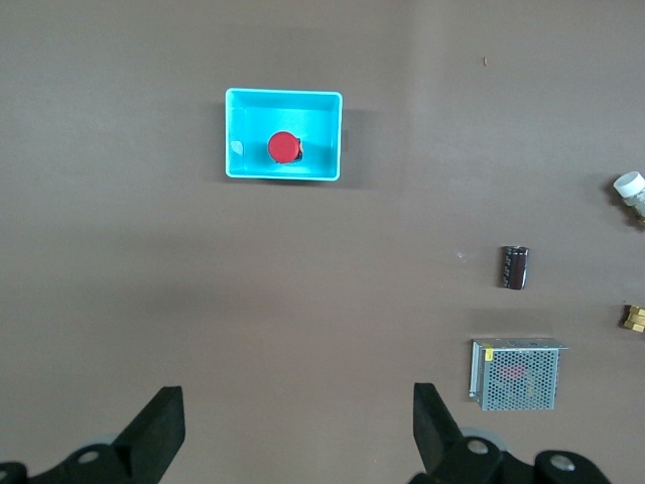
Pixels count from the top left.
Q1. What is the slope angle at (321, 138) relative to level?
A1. about 2°

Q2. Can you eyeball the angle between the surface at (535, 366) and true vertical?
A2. about 88°

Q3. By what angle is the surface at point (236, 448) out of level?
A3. about 0°

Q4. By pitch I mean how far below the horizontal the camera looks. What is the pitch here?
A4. about 82°

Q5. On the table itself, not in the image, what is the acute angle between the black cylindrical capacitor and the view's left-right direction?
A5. about 87°

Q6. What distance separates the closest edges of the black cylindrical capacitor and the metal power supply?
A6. about 78 mm

